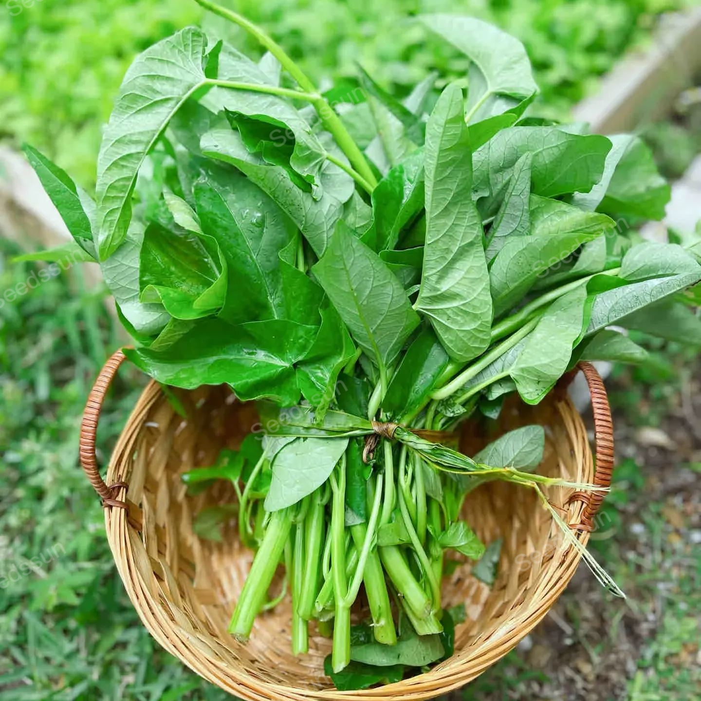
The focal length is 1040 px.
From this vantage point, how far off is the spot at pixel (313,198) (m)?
I'd say 0.585 m.
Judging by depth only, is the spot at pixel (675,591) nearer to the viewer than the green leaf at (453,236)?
Nope
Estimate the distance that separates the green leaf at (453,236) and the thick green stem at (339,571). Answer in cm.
They're about 19.7 cm apart.
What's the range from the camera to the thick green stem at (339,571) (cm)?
Maybe 58.1 cm.
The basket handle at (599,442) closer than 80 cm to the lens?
Yep
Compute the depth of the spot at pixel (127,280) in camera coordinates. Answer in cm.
It's 59.2 cm away.
